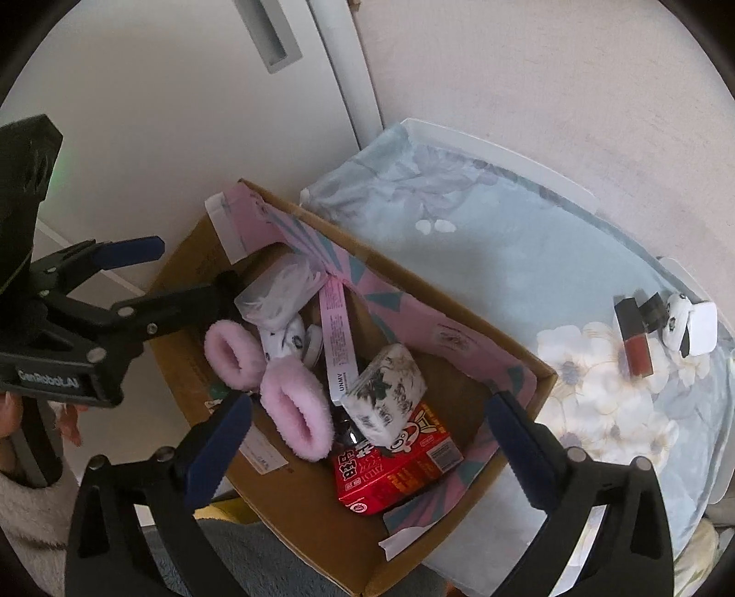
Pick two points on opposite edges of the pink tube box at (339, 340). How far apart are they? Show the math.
True size ≈ 2.1 cm
Edge pixels: (323, 343), (352, 339)
Size in the image = √((352 - 323)² + (343 - 339)²) = 29 px
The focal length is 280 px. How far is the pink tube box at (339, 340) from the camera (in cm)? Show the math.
Distance from the camera = focal length × true size / size in the image = 280 × 2.1 / 29 = 20.3 cm
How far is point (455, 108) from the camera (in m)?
0.252
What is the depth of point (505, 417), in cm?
8.6
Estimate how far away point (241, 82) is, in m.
0.179
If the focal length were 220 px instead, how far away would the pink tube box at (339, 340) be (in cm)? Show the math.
Distance from the camera = focal length × true size / size in the image = 220 × 2.1 / 29 = 15.9 cm
